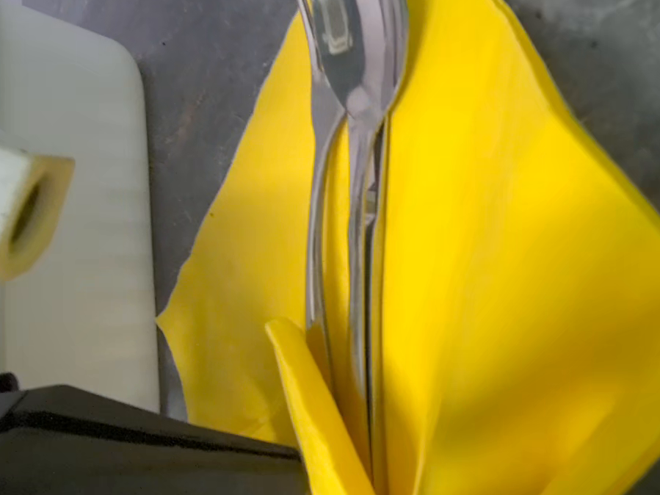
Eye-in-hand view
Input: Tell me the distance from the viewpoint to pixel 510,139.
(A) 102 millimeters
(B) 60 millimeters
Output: A
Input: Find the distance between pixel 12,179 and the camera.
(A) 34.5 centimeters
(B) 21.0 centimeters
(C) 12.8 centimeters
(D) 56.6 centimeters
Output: C
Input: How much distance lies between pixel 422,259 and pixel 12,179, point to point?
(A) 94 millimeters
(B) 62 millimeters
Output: A
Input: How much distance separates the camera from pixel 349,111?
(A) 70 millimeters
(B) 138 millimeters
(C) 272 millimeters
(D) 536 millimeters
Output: B
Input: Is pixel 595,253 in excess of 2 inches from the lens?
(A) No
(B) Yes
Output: B
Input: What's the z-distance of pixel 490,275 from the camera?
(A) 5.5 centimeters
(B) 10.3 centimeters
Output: B
